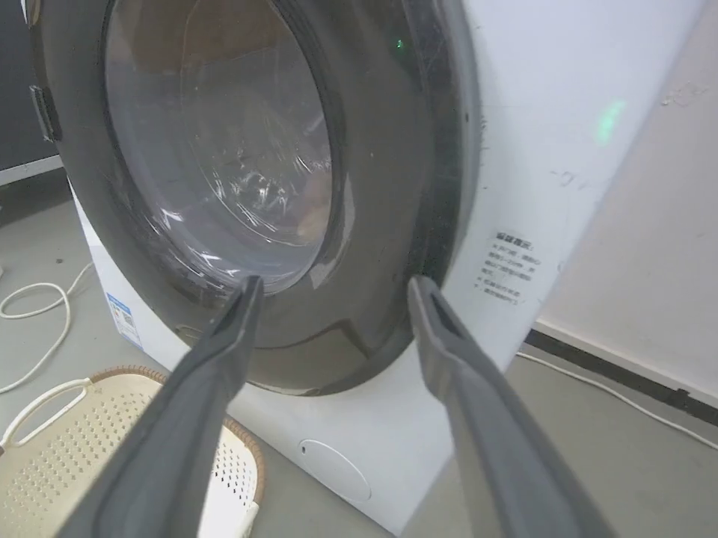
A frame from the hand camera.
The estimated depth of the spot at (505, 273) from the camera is 24.5cm.
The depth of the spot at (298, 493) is 53.9cm.
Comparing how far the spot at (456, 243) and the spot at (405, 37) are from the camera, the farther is the spot at (456, 243).
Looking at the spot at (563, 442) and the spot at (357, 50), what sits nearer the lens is the spot at (357, 50).
